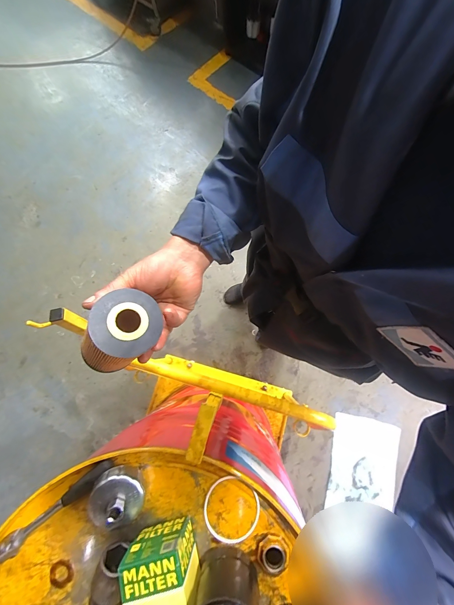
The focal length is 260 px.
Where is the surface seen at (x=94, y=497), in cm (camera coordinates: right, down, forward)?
(-18.8, 27.5, 40.8)

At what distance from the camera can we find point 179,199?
1.559m

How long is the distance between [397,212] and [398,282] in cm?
5.4

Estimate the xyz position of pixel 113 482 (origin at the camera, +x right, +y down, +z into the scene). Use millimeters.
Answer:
(-164, 258, 413)

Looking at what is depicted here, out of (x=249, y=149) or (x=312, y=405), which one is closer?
(x=249, y=149)

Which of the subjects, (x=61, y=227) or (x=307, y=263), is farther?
(x=61, y=227)

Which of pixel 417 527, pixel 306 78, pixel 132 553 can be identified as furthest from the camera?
pixel 132 553

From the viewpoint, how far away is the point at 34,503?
1.465 ft

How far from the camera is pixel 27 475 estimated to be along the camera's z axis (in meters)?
1.376

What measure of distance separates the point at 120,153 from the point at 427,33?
6.257ft

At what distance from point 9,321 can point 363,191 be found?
182.1 centimetres

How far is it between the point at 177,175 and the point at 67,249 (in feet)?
2.542

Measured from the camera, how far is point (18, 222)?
1.591 metres

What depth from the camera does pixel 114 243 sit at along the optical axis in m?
1.500

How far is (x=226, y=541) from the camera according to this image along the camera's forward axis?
42.9cm

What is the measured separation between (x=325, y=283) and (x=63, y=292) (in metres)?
1.560

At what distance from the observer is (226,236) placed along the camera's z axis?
324 mm

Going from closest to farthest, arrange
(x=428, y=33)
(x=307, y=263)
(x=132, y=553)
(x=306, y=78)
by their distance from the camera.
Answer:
(x=428, y=33)
(x=306, y=78)
(x=307, y=263)
(x=132, y=553)

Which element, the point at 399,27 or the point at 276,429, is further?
the point at 276,429

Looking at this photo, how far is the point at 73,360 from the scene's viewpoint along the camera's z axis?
4.598 ft

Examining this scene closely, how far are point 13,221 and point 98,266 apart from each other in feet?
2.091

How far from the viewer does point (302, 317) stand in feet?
1.225

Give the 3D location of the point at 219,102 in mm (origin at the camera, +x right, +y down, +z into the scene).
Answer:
(-49, -1361, 1621)
